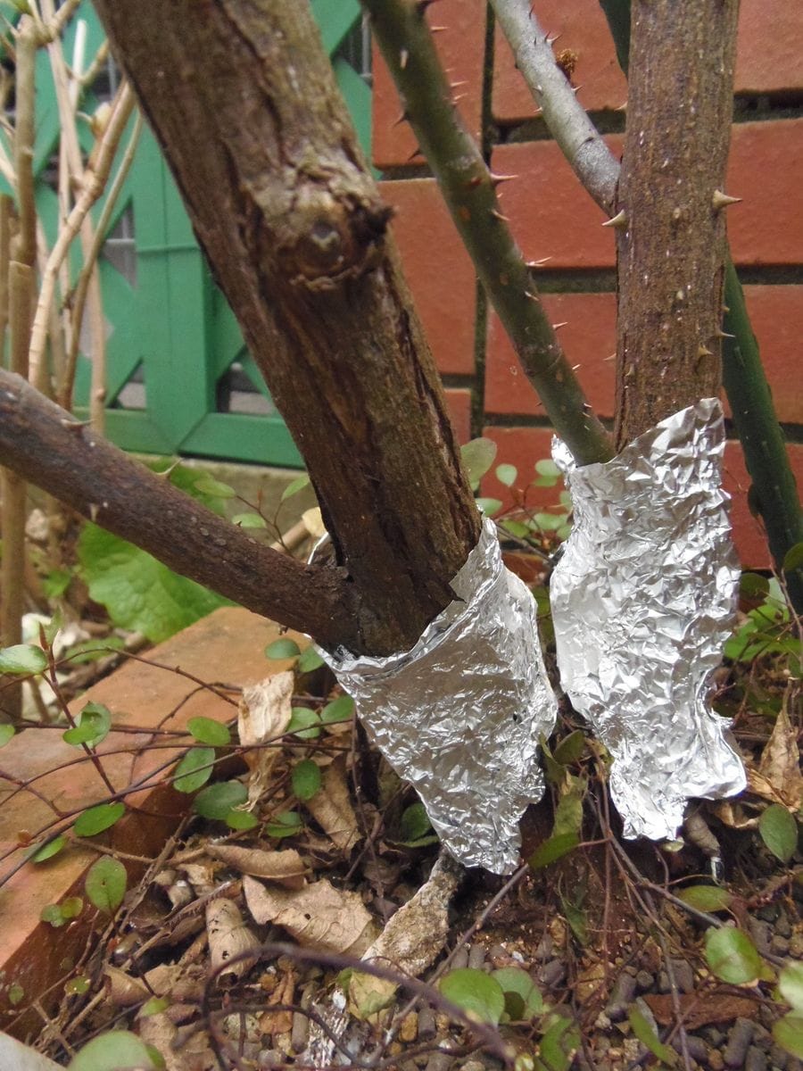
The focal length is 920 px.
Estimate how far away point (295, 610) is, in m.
0.263
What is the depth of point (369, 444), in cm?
23.6
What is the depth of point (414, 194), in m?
0.519
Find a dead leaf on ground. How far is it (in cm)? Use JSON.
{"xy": [408, 938], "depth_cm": 28.1}
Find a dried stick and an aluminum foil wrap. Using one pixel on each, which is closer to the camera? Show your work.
Dried stick: at (77, 220), depth ≈ 46.6 cm
Aluminum foil wrap: at (652, 614), depth ≈ 29.5 cm
Comparison: 29.5 < 46.6
Closer to the camera: aluminum foil wrap
